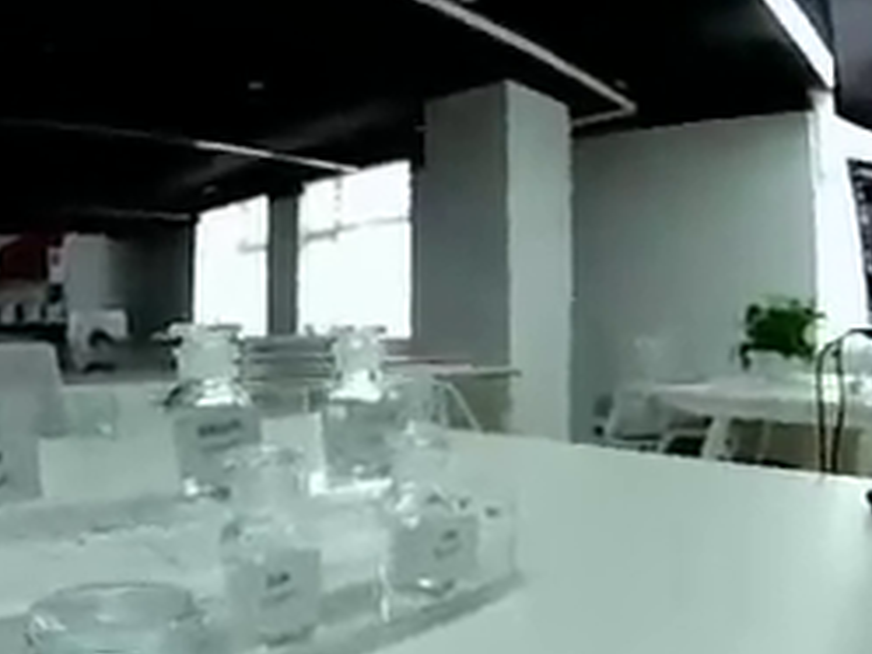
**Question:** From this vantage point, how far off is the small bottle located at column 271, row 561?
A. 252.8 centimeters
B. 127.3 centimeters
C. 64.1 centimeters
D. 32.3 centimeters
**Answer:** D. 32.3 centimeters

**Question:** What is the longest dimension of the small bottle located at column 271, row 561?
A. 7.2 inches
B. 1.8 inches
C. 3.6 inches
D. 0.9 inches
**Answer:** C. 3.6 inches

